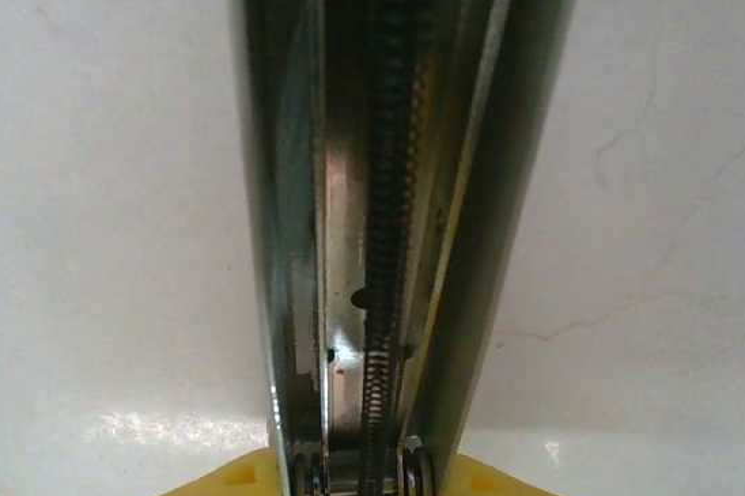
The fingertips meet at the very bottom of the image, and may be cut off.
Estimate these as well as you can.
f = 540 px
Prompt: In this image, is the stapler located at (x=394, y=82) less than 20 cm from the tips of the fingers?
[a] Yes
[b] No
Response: a

